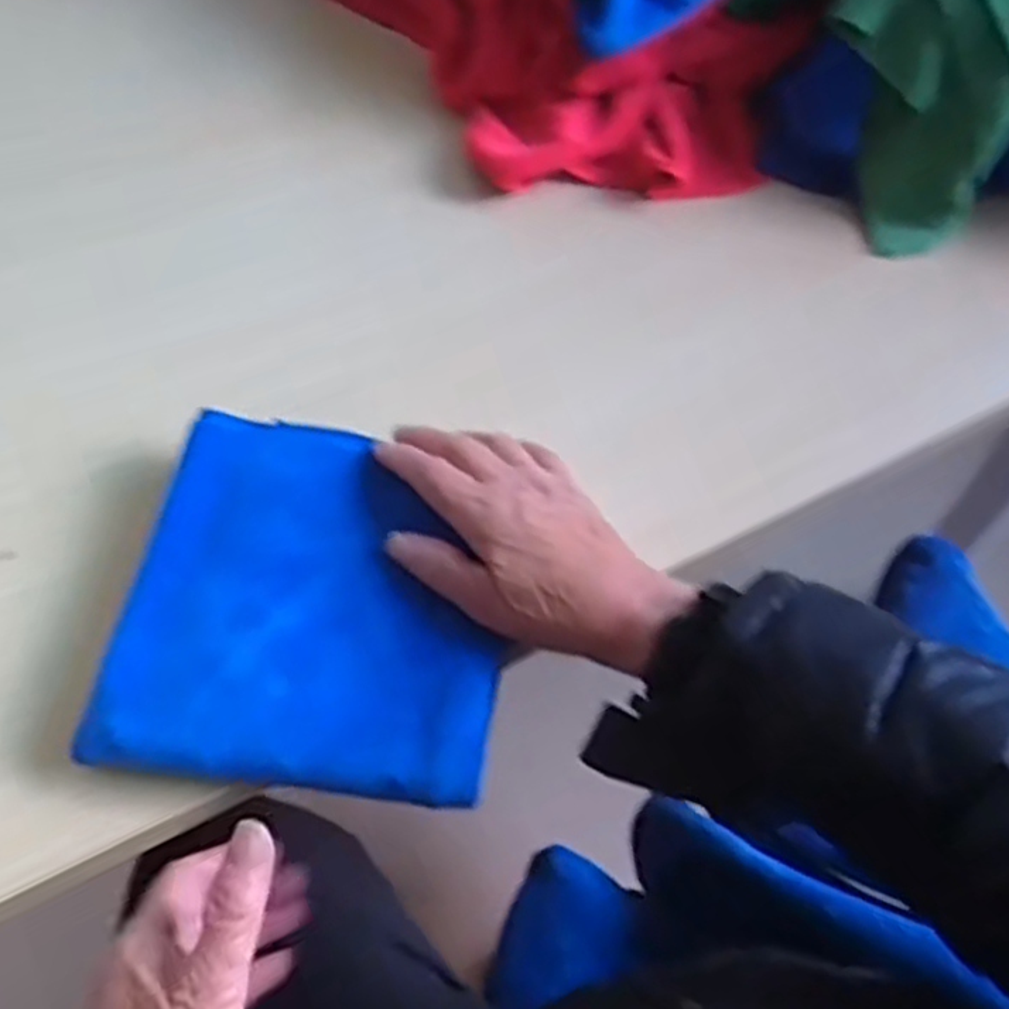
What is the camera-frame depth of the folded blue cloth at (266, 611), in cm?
42.5
